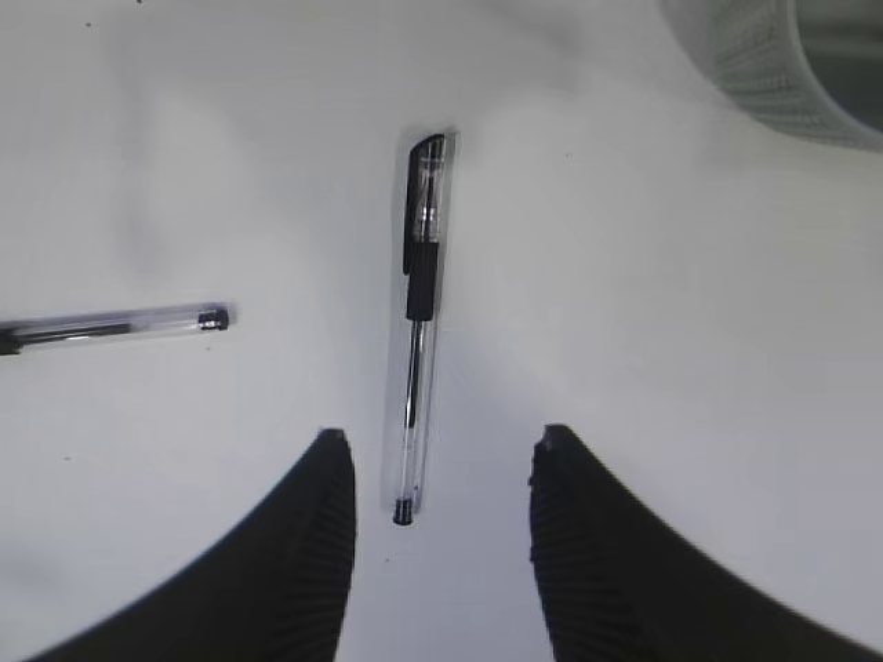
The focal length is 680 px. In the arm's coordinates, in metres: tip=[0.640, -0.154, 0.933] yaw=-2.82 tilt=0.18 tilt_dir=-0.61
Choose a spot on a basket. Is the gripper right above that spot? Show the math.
Basket: at (773, 71)
Spot straight below the gripper: (469, 269)
Error right in the image: about 0.075 m
Error up in the image: about 0.067 m
Image right, in the arm's axes = (cos(yaw), sin(yaw)) = (cos(-2.82), sin(-2.82)) = (-0.949, -0.316)
Image up, in the arm's axes = (-sin(yaw), cos(yaw)) = (0.316, -0.949)
Move = error right * image right + error up * image up = 0.075 * (-0.949, -0.316) + 0.067 * (0.316, -0.949) = (-0.050, -0.087) m
New position = tip + move = (0.640, -0.154) + (-0.050, -0.087) = (0.590, -0.241) m
Length of the move = sqrt((-0.050)^2 + (-0.087)^2) = 0.100 m
Lined up (within 0.02 m)? 0.100 >= 0.02, so no
